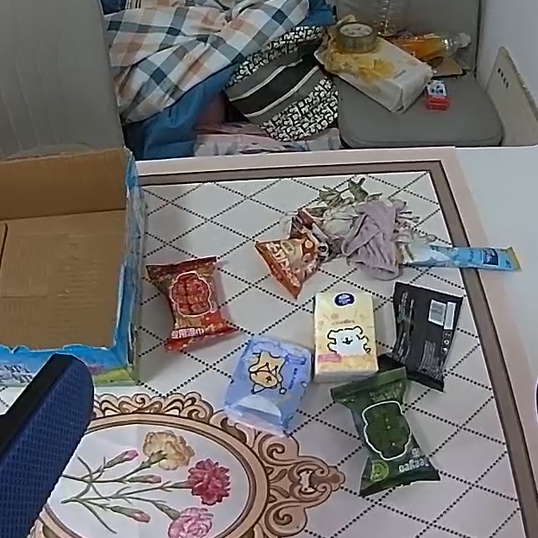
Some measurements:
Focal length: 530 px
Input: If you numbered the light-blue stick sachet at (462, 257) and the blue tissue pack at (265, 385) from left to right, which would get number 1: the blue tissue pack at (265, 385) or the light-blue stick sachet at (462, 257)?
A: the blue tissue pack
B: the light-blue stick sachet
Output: A
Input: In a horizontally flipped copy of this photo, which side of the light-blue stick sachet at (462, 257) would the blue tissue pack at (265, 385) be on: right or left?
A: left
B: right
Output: B
